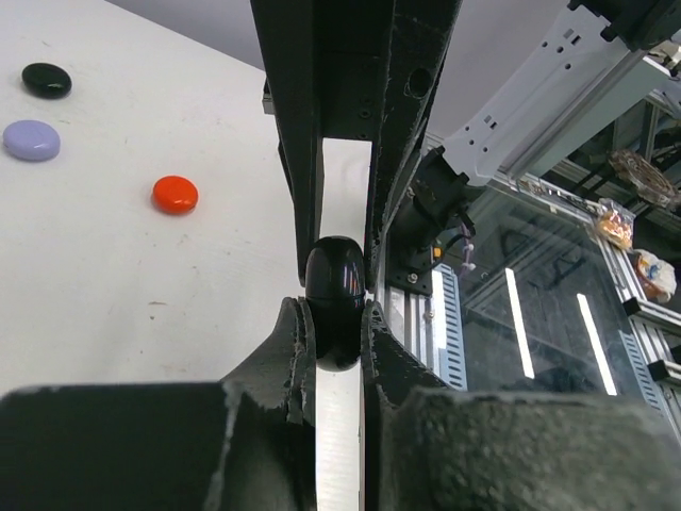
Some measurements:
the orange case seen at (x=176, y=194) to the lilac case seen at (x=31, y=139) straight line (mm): 153
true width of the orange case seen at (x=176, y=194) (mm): 50
